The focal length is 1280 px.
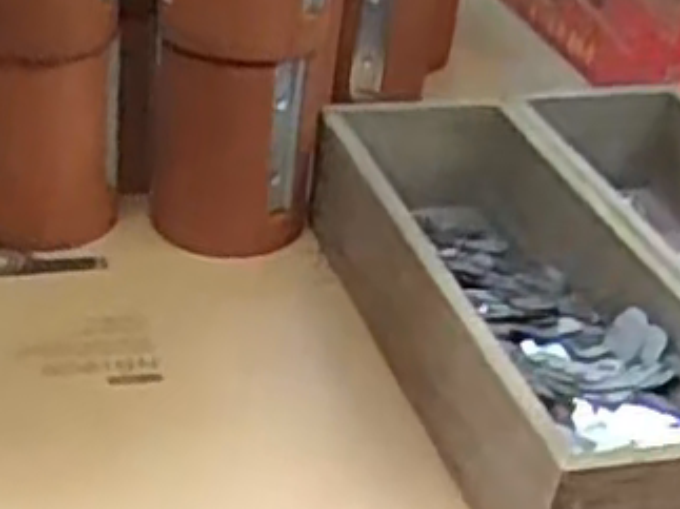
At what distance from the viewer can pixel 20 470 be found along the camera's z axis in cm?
48.2

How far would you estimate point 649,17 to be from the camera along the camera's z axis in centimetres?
85.9

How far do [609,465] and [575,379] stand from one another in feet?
0.33

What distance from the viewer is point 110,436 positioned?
50.4 cm

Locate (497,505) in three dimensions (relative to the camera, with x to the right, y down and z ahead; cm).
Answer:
(5.7, 9.2, 46.7)

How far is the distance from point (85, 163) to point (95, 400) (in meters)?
0.15

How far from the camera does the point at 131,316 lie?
578 millimetres

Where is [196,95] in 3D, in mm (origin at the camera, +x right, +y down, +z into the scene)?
(-68, -75, 607)

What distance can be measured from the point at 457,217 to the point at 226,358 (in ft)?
0.59

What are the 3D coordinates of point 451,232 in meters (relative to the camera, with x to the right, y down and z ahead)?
(0.057, -0.011, 0.677)

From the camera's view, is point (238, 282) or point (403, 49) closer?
point (238, 282)

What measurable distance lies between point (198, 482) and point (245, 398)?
0.06 meters

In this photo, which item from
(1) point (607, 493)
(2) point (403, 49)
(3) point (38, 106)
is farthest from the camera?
(2) point (403, 49)

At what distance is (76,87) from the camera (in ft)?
1.93

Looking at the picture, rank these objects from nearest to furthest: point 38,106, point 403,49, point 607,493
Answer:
point 607,493 → point 38,106 → point 403,49

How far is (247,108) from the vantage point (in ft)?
2.01

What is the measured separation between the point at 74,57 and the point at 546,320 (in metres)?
0.24

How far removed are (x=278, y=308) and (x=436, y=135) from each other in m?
0.14

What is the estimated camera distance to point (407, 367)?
0.55 meters

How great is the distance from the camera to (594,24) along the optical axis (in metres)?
0.92

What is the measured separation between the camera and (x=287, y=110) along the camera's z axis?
0.63 m

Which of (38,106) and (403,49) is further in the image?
(403,49)
